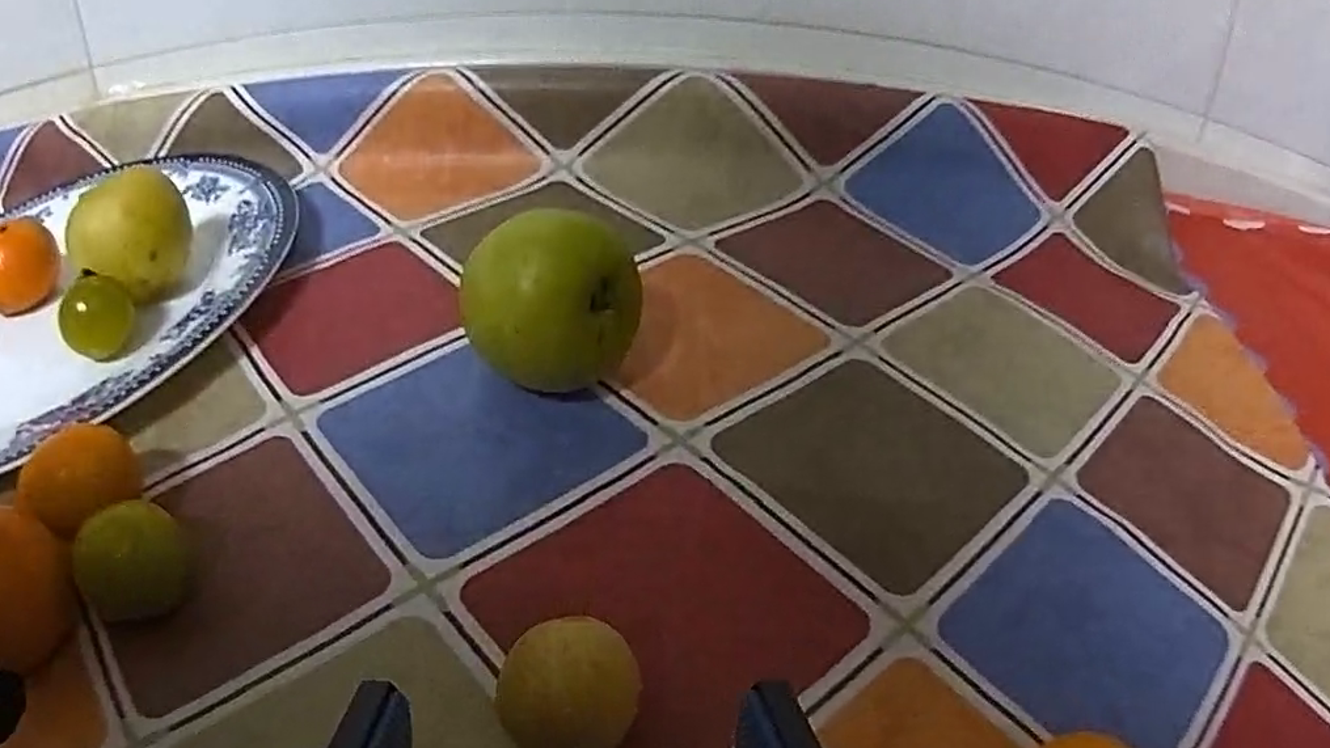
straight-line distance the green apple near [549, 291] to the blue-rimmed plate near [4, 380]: 0.20m.
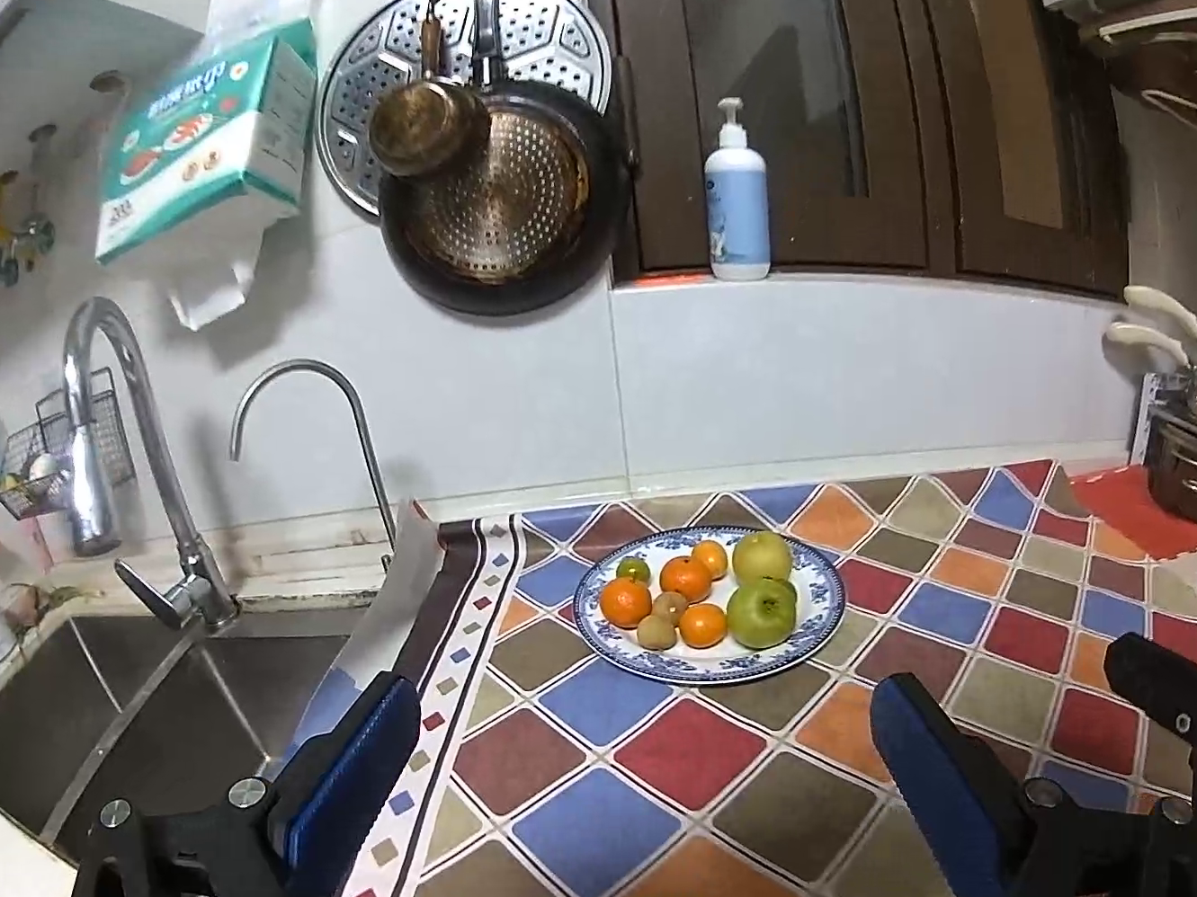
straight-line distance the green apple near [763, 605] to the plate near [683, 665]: 0.07m.
